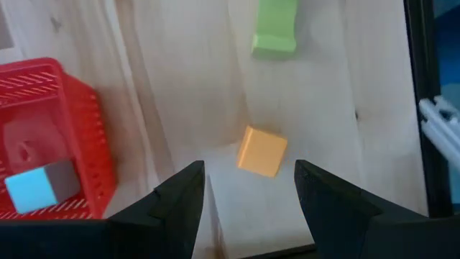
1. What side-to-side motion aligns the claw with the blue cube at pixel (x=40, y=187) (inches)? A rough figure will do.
Maybe 6 in left.
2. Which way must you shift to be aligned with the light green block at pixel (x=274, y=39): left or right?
Right for the light green block at pixel (x=274, y=39).
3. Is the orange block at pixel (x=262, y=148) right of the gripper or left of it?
Confirmed: right.
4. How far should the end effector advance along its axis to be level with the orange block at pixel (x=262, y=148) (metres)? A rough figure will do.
0.07 m forward.
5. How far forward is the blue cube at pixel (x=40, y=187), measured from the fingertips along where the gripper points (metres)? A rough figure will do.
Approximately 0.05 m.
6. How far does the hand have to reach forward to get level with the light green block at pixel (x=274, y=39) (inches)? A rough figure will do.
Around 3 in to go.
